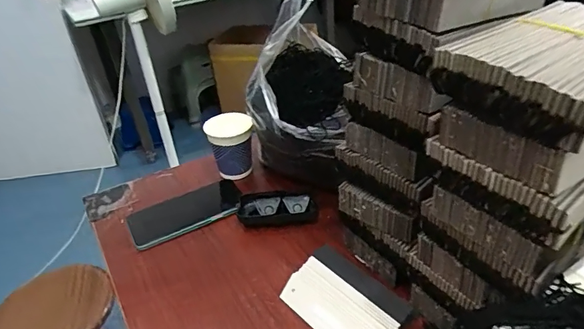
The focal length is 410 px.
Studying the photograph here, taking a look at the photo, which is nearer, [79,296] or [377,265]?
[377,265]

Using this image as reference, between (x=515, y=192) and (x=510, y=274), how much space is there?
74mm

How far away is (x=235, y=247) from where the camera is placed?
1.788 ft

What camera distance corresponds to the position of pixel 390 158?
40.7 cm

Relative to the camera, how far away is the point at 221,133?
62.1cm

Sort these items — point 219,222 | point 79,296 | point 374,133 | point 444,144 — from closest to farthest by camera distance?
point 444,144, point 374,133, point 219,222, point 79,296

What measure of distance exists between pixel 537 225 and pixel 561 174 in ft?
0.133

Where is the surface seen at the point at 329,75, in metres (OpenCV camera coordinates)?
(0.051, -0.121, 0.561)

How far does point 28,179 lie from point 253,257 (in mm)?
2266

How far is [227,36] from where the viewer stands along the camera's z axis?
2.487 m

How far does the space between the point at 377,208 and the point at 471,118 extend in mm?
176

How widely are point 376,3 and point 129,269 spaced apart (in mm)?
418

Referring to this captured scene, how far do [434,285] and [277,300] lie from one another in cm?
17.0

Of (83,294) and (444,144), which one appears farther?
(83,294)

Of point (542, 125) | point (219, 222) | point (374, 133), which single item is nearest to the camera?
point (542, 125)

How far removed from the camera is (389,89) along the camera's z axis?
37.6 cm

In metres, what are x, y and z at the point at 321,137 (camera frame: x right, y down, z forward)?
(0.037, -0.034, 0.526)

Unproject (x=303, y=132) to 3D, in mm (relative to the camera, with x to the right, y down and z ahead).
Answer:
(15, -40, 521)

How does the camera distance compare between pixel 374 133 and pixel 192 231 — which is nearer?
pixel 374 133

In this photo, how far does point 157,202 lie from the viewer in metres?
0.623

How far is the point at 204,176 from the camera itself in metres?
0.662

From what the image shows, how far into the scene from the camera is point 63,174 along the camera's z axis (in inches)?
88.84

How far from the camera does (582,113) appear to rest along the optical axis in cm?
21.8
